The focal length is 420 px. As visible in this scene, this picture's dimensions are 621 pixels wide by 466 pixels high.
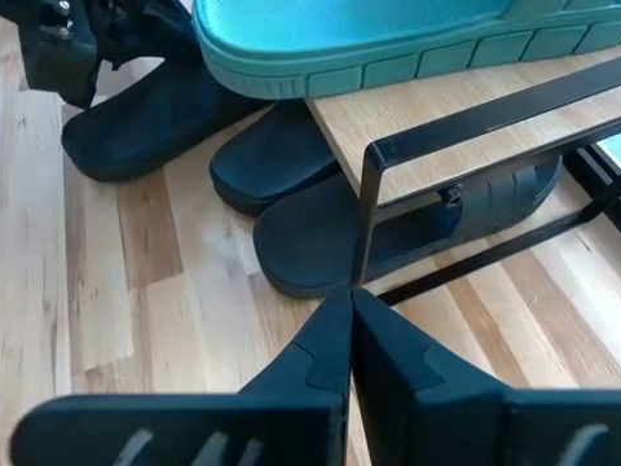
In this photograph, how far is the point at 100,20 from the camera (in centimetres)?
28.7

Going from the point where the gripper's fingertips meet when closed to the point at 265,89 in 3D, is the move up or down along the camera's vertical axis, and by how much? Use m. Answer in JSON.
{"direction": "up", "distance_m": 0.083}

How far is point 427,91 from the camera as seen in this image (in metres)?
0.20

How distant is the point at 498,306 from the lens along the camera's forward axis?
291mm

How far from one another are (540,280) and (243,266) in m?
0.22

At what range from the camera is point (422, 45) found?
183 millimetres

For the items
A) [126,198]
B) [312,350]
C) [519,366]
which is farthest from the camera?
[126,198]

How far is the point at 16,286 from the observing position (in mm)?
324

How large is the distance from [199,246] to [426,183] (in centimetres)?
21.3

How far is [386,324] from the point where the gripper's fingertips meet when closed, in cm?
2.7

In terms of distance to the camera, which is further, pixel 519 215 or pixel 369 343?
pixel 519 215

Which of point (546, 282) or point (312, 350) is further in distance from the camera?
point (546, 282)

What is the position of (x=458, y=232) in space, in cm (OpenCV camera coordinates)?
(10.5, 0.0, 29.8)

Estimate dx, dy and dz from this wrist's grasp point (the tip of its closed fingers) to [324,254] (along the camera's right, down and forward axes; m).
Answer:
(-0.002, -0.004, 0.186)

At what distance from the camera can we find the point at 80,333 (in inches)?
11.88

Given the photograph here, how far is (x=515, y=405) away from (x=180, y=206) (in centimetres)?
34.3

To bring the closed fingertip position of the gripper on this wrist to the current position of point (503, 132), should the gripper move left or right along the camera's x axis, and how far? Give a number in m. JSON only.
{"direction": "right", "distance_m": 0.071}

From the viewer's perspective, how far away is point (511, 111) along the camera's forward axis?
14.3cm

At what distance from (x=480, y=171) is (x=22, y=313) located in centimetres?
32.8

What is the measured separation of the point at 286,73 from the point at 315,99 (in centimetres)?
2.0

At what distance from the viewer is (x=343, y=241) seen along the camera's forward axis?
0.30 m

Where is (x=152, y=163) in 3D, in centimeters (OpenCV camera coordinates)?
(-13.6, -5.9, 36.2)

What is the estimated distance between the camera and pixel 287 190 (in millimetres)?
322

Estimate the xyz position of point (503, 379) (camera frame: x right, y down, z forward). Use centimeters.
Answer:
(12.4, 9.4, 26.7)

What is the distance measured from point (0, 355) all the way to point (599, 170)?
463mm

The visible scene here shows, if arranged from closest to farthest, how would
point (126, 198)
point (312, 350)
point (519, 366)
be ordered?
1. point (312, 350)
2. point (519, 366)
3. point (126, 198)

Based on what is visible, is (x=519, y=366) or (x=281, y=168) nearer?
(x=519, y=366)
